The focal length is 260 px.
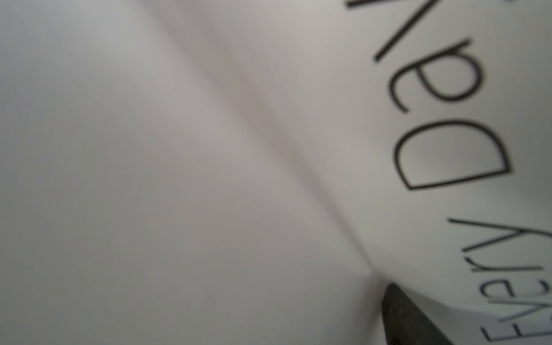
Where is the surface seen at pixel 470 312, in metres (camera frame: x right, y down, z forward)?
(0.064, 0.043, 0.088)

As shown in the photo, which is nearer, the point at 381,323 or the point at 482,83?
the point at 482,83

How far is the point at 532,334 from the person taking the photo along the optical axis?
0.086 m

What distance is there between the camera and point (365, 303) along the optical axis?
0.300 ft

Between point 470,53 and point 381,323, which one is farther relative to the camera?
point 381,323

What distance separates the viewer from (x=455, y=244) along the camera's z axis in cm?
7.7

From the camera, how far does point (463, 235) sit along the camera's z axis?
0.074 meters

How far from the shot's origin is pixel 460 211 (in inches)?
2.79

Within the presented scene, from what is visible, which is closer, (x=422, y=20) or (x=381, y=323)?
(x=422, y=20)

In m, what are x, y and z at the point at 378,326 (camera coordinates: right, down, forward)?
(0.035, 0.049, 0.093)

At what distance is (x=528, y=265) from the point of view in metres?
0.073

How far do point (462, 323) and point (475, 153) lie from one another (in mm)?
63

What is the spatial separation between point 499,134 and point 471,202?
0.063 feet

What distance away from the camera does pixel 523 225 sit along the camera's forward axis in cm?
6.8

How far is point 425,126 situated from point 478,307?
6.4 centimetres

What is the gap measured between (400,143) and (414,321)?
0.153 ft

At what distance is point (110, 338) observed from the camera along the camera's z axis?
71mm

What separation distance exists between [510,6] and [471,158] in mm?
30

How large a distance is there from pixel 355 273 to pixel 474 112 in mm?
58

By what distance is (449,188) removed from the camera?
0.068 meters

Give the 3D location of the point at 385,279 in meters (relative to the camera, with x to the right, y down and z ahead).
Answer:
(0.038, 0.034, 0.093)
